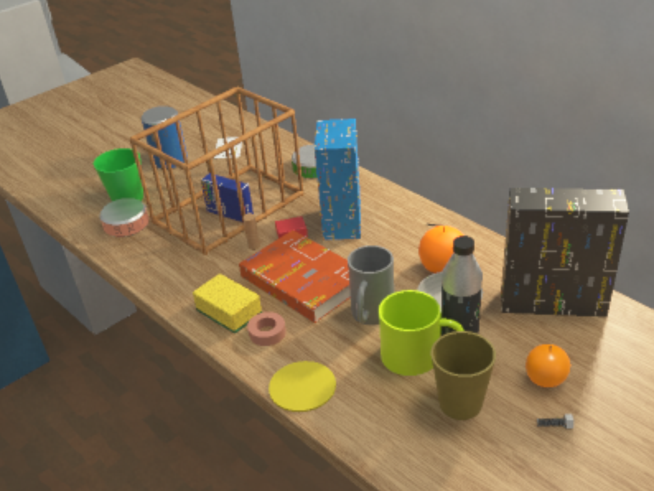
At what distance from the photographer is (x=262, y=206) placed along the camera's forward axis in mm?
1477

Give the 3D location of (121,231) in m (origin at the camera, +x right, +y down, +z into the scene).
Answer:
(-0.377, -0.025, 1.466)

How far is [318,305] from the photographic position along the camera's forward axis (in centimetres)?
123.6

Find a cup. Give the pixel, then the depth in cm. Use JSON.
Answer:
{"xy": [121, 180], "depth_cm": 151.5}

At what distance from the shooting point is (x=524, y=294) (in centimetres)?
120.1

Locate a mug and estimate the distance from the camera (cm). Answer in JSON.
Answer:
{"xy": [369, 284], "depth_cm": 118.3}

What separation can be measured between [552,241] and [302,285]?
15.80 inches

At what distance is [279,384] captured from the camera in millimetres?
1139

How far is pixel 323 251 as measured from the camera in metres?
1.350

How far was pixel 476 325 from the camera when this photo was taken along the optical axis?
114.9 cm

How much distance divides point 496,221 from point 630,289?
1.177 ft

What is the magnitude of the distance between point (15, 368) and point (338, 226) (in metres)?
1.461

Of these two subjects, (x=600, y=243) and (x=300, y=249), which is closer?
(x=600, y=243)

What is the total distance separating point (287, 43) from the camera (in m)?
2.181

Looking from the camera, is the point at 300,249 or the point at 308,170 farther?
the point at 308,170

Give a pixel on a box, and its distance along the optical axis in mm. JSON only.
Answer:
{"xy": [226, 196], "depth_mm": 1471}

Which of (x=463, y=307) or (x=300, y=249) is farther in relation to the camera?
(x=300, y=249)

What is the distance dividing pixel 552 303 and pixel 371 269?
0.943 ft

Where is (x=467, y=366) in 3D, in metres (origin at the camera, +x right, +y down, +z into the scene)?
(0.196, 0.169, 1.085)

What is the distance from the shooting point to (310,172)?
5.178 ft
